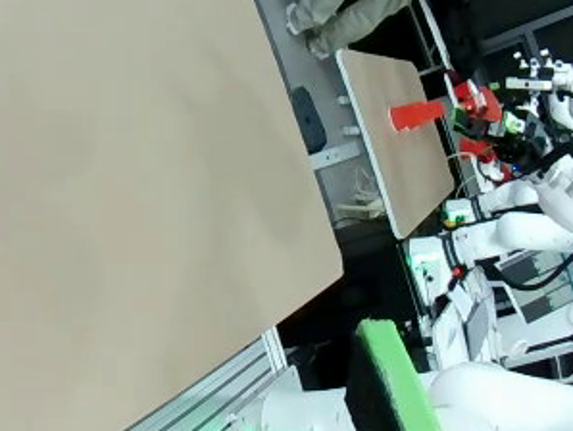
[INFO] camera range to the spot at pixel (570, 25): 450.5 centimeters
[INFO] farther from lens, the spot at pixel (129, 12) or the spot at pixel (343, 304): The spot at pixel (343, 304)
[INFO] the spot at pixel (187, 172) camera depth: 85.4 centimeters
[INFO] the spot at pixel (300, 278) distance to camera: 108.1 centimeters
[INFO] the spot at pixel (70, 287) distance to camera: 60.9 centimeters
[INFO] range to the spot at pixel (120, 297): 67.4 centimeters
